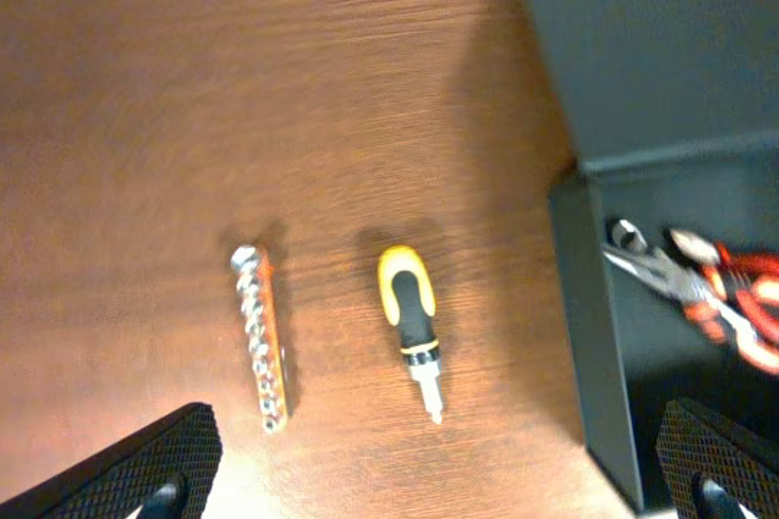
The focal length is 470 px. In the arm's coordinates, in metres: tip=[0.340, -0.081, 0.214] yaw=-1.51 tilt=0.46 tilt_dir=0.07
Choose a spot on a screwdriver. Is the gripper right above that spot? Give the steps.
Screwdriver: pixel (407, 296)
Going straight down, the gripper lands at: (442, 310)
Error right in the image ~ -0.021 m
Error up in the image ~ 0.011 m
Image right, in the arm's axes = (cos(yaw), sin(yaw)) = (cos(-1.51), sin(-1.51)) = (0.061, -0.998)
Image up, in the arm's axes = (-sin(yaw), cos(yaw)) = (0.998, 0.061)
Move = error right * image right + error up * image up = -0.021 * (0.061, -0.998) + 0.011 * (0.998, 0.061) = (0.010, 0.022) m
Goal = tip + move = (0.340, -0.081) + (0.010, 0.022) = (0.350, -0.059) m
Distance to move = sqrt(0.010**2 + 0.022**2) = 0.024 m
Lined up (within 0.02 m)? 0.024 >= 0.02, so no
